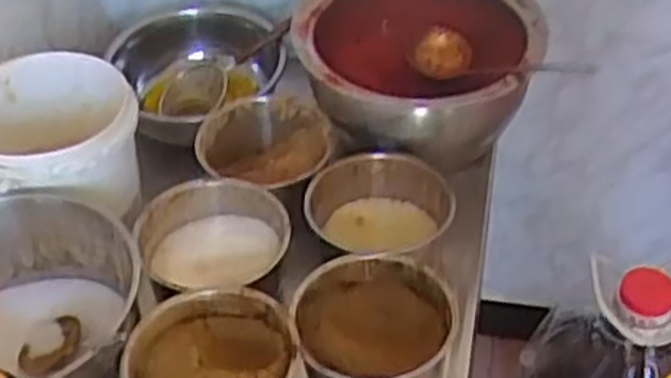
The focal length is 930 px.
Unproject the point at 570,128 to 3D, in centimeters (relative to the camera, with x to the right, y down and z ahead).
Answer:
(31.8, -8.2, 124.2)

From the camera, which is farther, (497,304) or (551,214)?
(497,304)

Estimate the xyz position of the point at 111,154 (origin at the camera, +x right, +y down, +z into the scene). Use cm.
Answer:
(-21.4, -3.3, 90.1)

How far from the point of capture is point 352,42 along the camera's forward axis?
3.318 ft

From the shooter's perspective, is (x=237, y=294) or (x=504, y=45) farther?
(x=504, y=45)

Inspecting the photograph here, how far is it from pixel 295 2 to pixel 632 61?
1.434 feet

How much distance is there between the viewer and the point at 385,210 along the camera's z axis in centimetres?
99.4

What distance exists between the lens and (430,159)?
1.010m

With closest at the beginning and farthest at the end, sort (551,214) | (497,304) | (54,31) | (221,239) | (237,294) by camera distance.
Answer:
(237,294) → (221,239) → (54,31) → (551,214) → (497,304)

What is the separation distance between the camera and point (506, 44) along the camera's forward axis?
3.354 feet

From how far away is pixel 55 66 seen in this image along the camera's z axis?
95.2 cm

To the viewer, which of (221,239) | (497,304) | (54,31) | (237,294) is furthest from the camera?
(497,304)

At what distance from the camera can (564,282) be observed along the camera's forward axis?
1.456 meters

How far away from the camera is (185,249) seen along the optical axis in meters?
0.942

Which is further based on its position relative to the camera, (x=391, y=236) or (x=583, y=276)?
(x=583, y=276)

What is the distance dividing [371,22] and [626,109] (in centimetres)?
37.0

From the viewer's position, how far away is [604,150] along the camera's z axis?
1.212 m

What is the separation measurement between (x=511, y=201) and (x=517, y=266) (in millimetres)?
162

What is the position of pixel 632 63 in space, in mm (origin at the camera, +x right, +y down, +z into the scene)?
(363, -154, 1114)

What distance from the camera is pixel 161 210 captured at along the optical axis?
94.2 cm

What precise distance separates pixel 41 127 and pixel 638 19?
69.3cm

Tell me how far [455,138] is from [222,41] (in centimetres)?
31.6

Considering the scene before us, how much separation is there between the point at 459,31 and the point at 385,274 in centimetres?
31.8
